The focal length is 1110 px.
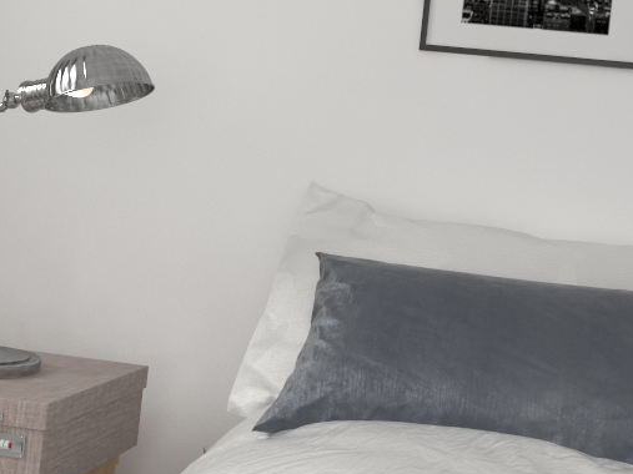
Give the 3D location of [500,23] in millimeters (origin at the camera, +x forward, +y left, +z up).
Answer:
(2628, -442, 517)

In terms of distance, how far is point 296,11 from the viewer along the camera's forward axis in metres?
2.74

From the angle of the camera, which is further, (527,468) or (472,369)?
(472,369)

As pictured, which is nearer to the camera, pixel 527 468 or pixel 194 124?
pixel 527 468

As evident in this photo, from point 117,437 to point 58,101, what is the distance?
0.75 metres

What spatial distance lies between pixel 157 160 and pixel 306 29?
50 centimetres

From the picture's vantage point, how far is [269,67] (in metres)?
2.76

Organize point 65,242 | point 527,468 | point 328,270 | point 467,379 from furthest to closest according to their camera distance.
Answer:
point 65,242, point 328,270, point 467,379, point 527,468

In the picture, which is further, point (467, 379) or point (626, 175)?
point (626, 175)

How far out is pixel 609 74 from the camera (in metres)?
2.58

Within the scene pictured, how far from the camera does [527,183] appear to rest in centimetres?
263

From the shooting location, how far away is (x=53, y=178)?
9.48ft

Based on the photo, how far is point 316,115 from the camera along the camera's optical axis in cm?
274

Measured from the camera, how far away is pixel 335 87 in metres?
2.73

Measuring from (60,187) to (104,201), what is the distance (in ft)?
0.40

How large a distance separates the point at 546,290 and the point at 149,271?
1.10 meters

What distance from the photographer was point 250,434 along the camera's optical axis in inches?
82.9

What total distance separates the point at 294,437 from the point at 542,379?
18.1 inches

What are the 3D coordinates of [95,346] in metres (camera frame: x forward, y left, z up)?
(2.87, 0.55, -0.27)

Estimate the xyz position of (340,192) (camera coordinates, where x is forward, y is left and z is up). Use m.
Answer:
(2.73, -0.06, 0.11)

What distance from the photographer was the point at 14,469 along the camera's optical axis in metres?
2.15

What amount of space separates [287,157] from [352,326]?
2.45ft

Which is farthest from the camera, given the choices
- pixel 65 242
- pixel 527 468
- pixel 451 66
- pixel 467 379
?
pixel 65 242
